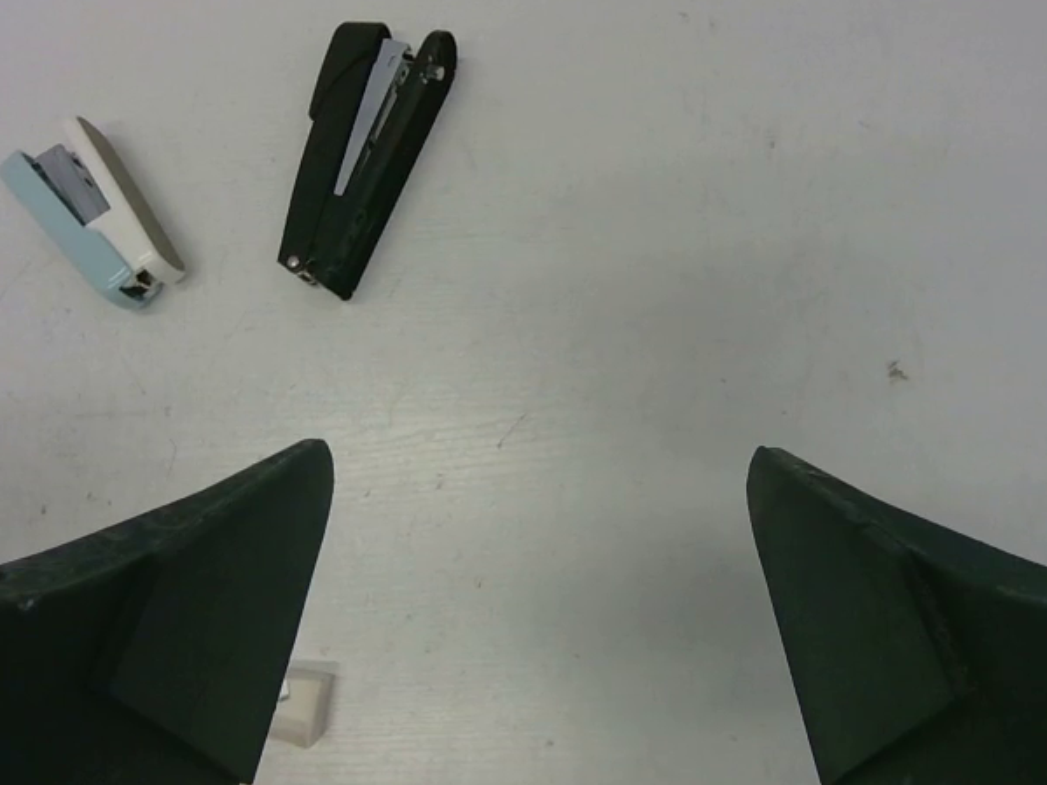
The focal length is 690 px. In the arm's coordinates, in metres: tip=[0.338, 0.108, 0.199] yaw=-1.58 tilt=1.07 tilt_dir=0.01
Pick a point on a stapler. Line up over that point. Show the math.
Stapler: at (378, 97)
Where the gripper would land: (556, 486)
Error right in the image ≈ -0.093 m
Error up in the image ≈ 0.200 m
Image right, in the arm's axes = (cos(yaw), sin(yaw)) = (cos(-1.58), sin(-1.58)) = (-0.009, -1.000)
Image up, in the arm's axes = (-sin(yaw), cos(yaw)) = (1.000, -0.009)
Move = error right × image right + error up × image up = -0.093 × (-0.009, -1.000) + 0.200 × (1.000, -0.009) = (0.201, 0.091) m
Target = tip + move = (0.338, 0.108) + (0.201, 0.091) = (0.539, 0.199) m
Length of the move = √(0.201² + 0.091²) = 0.221 m
Lined up to begin with (within 0.02 m)? 0.221 ≥ 0.02, so no
